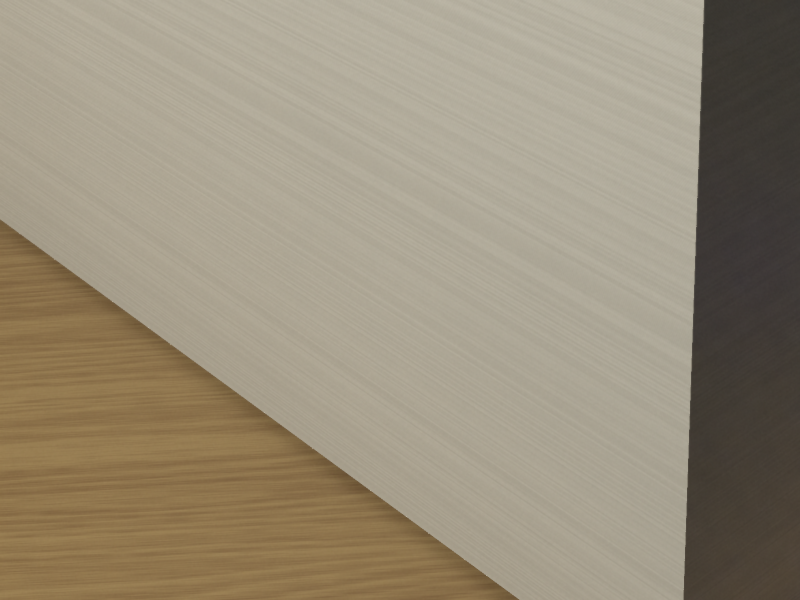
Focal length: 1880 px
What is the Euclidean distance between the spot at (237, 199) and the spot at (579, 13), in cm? About 13.7 cm apart.
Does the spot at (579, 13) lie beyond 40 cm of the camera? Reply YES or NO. NO
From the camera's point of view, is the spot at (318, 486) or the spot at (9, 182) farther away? That would be the spot at (9, 182).
